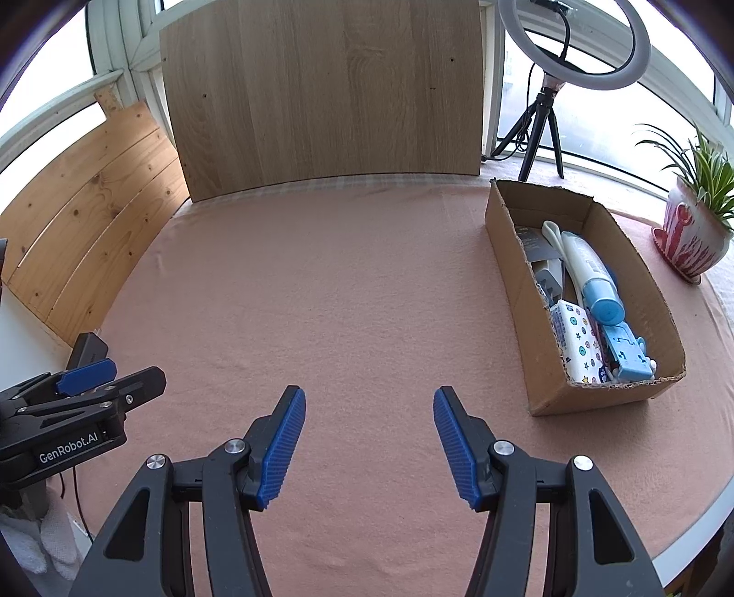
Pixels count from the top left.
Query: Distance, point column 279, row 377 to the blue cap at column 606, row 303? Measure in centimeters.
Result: About 29.1 cm
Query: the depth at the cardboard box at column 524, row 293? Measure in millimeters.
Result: About 212 mm
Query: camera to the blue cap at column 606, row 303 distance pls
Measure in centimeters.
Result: About 17.7 cm
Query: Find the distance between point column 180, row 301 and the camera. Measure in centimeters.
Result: About 29.7 cm
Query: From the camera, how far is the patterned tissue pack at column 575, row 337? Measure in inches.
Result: About 6.8 in
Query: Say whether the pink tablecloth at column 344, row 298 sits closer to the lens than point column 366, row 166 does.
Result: Yes
